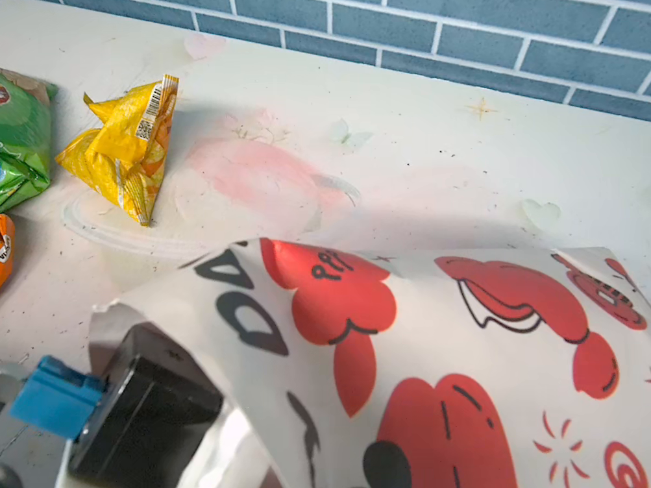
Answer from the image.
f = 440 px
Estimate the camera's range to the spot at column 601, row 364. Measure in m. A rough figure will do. 0.17 metres
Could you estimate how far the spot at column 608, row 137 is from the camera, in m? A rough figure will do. 0.45 metres
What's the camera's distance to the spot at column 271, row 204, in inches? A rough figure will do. 16 inches
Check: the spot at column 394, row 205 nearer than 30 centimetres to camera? no
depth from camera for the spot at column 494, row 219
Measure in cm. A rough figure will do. 39 centimetres
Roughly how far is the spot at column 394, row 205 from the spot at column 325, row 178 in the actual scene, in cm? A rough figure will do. 7 centimetres
